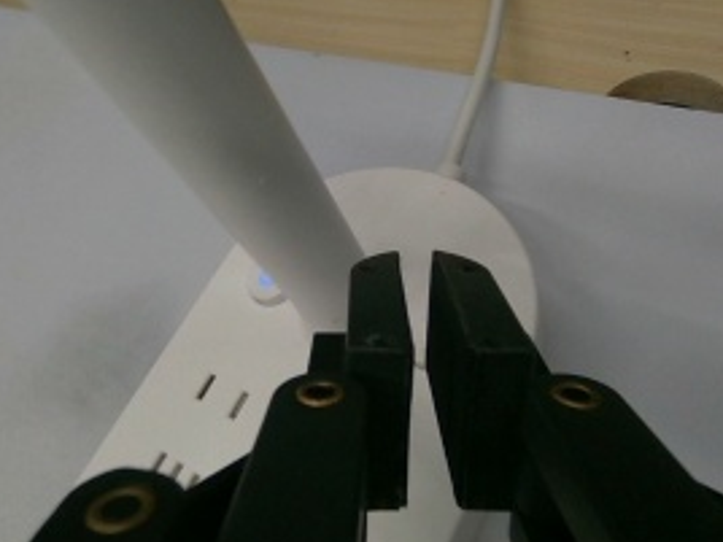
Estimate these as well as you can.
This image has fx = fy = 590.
Question: Estimate the camera's range to the spot at (147, 524).
Answer: About 5.3 centimetres.

Question: What is the depth value of the spot at (225, 435)?
Answer: About 15.5 centimetres.

Question: what is distance between the spot at (559, 349) and the spot at (147, 524)
Answer: About 14.3 centimetres.

Question: Please compute the straight-line distance between the spot at (157, 376) and the spot at (276, 68).
Answer: About 15.9 centimetres.

Question: For my depth test, please say which of the spot at (157, 376) and the spot at (559, 459) is the farther object.
Answer: The spot at (157, 376).

Question: Compute the depth of the spot at (276, 68) in camera coordinates.
Answer: About 26.8 centimetres.

Question: Quick one: depth of the spot at (548, 160)?
Answer: About 20.5 centimetres.

Question: So how far is the spot at (548, 160) from the spot at (559, 459)?
Answer: About 16.2 centimetres.

